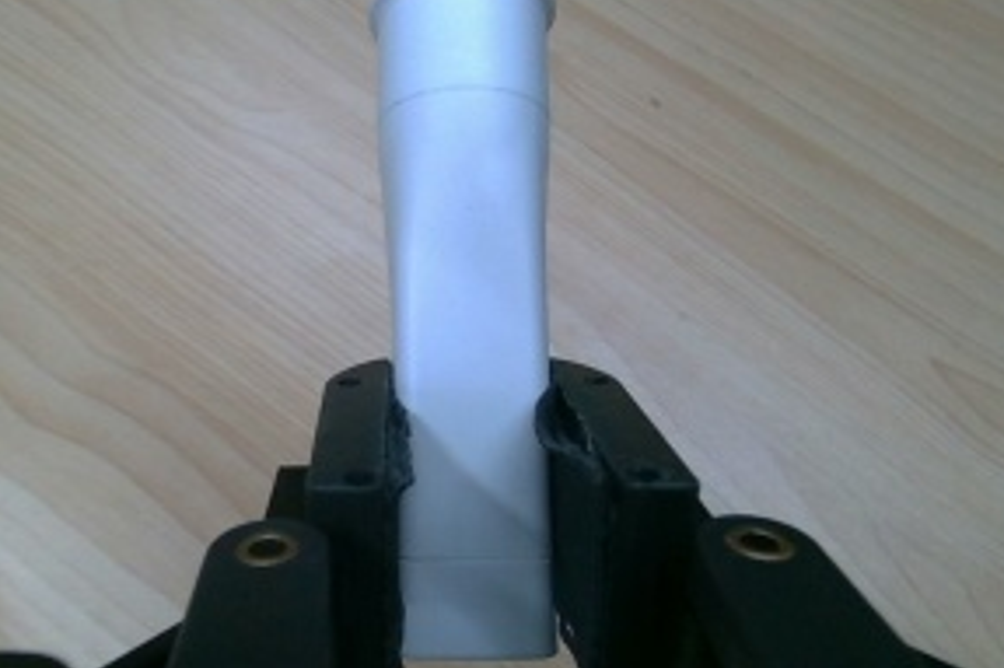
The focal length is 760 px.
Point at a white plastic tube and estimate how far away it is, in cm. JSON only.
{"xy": [435, 176], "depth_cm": 8.6}
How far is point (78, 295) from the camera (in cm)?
23.3
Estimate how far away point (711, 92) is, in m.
0.260
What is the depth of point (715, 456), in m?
0.216
